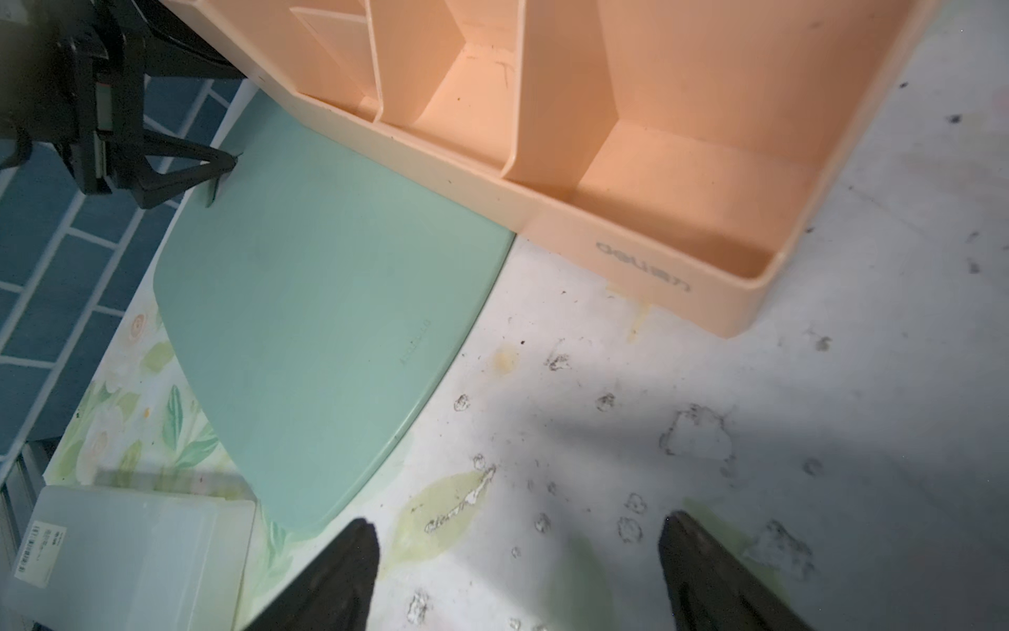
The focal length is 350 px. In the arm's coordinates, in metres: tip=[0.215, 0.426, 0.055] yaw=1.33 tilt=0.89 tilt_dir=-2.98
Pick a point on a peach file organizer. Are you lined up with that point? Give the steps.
Peach file organizer: pixel (628, 180)
Spot straight below the gripper: (553, 504)
Offset right in the image ≈ 0.039 m
Offset up in the image ≈ 0.119 m
Image right, in the arm's axes = (cos(yaw), sin(yaw)) = (cos(1.33), sin(1.33)) = (0.238, 0.971)
Image up, in the arm's axes = (-sin(yaw), cos(yaw)) = (-0.971, 0.238)
Move = offset right · image right + offset up · image up = 0.039 · (0.238, 0.971) + 0.119 · (-0.971, 0.238) = (-0.106, 0.066) m
Goal = tip + move = (0.215, 0.426) + (-0.106, 0.066) = (0.109, 0.492) m
Length of the move = √((-0.106)² + 0.066²) = 0.125 m
Lined up (within 0.02 m)? 0.125 ≥ 0.02, so no
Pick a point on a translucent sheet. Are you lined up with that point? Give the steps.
Translucent sheet: pixel (125, 551)
Spot straight below the gripper: (553, 504)
Offset right in the image ≈ -0.262 m
Offset up in the image ≈ -0.037 m
Image right, in the arm's axes = (cos(yaw), sin(yaw)) = (cos(1.33), sin(1.33)) = (0.238, 0.971)
Image up, in the arm's axes = (-sin(yaw), cos(yaw)) = (-0.971, 0.238)
Move = offset right · image right + offset up · image up = -0.262 · (0.238, 0.971) + (-0.037) · (-0.971, 0.238) = (-0.026, -0.263) m
Goal = tip + move = (0.215, 0.426) + (-0.026, -0.263) = (0.189, 0.163) m
Length of the move = √((-0.026)² + (-0.263)²) = 0.264 m
Lined up (within 0.02 m)? 0.264 ≥ 0.02, so no
